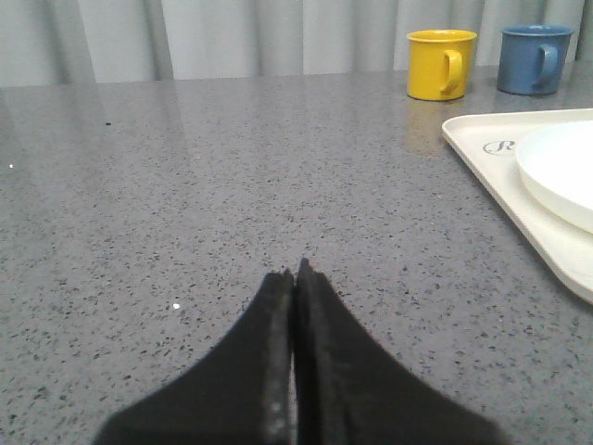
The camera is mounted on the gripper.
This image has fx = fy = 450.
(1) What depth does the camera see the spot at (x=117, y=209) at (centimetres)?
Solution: 32.7 cm
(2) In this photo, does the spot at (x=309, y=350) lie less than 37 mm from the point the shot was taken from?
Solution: no
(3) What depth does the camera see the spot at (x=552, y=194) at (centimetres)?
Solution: 27.3 cm
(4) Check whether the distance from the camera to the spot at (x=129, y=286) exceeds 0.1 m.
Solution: yes
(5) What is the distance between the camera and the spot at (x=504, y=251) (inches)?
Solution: 10.1 in
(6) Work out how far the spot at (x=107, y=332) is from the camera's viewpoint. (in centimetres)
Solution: 21.3 cm
